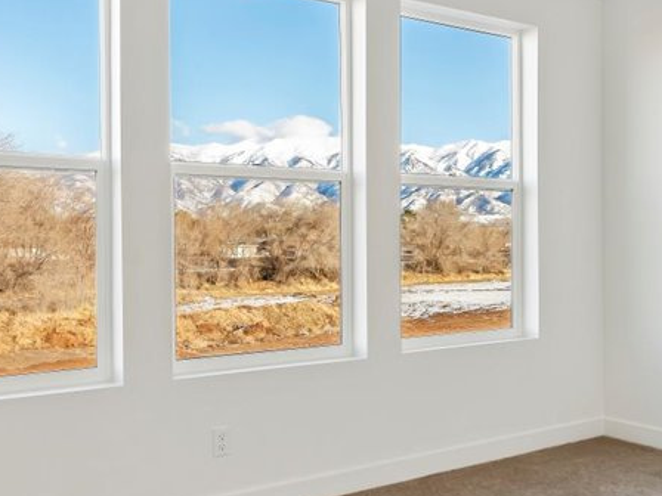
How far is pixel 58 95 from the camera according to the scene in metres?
3.56

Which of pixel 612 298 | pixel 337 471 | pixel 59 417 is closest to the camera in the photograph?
pixel 59 417

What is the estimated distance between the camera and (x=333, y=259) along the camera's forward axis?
4201mm

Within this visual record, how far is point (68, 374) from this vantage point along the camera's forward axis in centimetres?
356

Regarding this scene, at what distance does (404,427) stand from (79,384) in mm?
1573

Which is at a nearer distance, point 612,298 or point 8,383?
point 8,383

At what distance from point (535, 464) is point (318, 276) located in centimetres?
155

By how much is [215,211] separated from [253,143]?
0.37m

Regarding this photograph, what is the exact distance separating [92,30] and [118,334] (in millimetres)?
1241

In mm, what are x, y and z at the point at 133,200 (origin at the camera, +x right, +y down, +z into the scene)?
(-772, -192, 3553)

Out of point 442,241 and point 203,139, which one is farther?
point 442,241

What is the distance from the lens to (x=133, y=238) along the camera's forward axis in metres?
3.55

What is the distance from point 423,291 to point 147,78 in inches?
70.4

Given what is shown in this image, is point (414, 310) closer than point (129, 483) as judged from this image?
No

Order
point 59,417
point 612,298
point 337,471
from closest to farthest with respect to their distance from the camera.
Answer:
point 59,417 < point 337,471 < point 612,298

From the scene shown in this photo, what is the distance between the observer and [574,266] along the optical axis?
4.87 metres

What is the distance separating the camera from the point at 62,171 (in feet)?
11.7

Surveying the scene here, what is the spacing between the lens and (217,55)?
12.8 ft

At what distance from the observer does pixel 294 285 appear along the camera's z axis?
13.4 ft

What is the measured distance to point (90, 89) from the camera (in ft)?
11.9

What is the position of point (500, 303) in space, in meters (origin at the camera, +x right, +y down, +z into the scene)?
(0.98, 0.32, 4.79)

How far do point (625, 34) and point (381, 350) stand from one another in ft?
7.80

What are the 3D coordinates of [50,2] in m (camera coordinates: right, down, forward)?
(-1.09, -0.97, 3.55)
